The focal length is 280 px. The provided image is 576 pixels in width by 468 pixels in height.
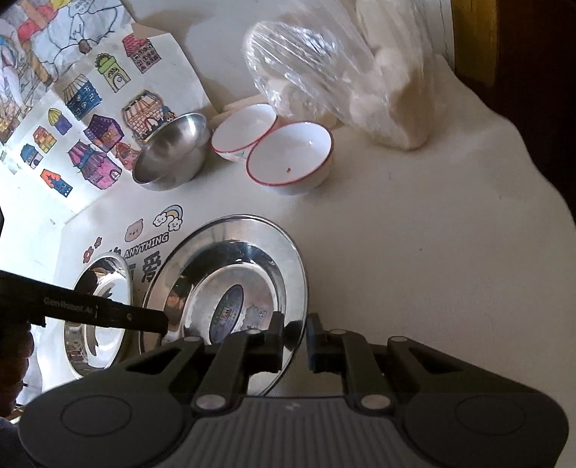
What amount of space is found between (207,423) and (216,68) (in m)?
0.40

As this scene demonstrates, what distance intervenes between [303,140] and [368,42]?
0.13 meters

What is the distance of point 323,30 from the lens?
206 mm

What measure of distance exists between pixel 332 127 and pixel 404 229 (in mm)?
157

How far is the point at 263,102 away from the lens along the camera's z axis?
0.33 m

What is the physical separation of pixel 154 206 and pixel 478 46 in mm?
482

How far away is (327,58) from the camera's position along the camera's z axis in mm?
224

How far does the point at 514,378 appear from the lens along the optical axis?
0.423ft

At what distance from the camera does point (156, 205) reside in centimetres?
37.1

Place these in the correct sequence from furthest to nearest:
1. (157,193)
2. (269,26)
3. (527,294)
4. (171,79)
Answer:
(157,193) → (171,79) → (269,26) → (527,294)

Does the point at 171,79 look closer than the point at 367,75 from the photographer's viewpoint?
No

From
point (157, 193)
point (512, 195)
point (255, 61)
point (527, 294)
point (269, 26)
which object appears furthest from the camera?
point (157, 193)

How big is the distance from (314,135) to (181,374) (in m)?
0.26

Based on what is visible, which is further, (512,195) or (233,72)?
(233,72)

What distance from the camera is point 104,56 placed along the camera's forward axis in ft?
0.87

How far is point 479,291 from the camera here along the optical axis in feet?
0.56

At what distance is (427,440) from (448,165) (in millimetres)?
256

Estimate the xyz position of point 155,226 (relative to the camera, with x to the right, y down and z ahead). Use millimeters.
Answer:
(-178, -12, 348)

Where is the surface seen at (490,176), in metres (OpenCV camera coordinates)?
(0.188, -0.058, 0.209)

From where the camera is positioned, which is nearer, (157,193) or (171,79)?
(171,79)

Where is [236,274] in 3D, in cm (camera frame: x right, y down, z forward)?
(-3.8, 2.9, 20.2)

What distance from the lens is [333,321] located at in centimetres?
20.7

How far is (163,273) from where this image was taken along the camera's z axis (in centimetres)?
20.9
